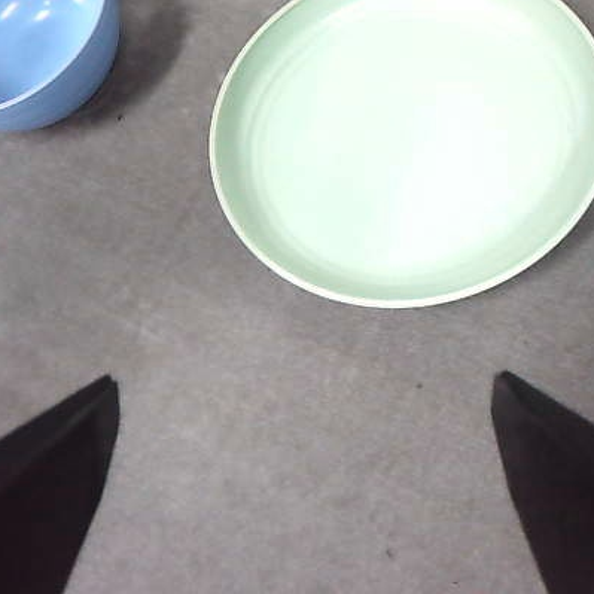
**Question:** Does the green plate @ (414, 121) come before or after the image centre in a left-to-right scan? Answer in JSON.
**Answer:** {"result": "after"}

**Question:** If a pan meant to centre the blue bowl @ (6, 43) went the wrong way, which edge of the view would the blue bowl @ (6, 43) drift toward, right or left? Answer in JSON.
**Answer:** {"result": "left"}

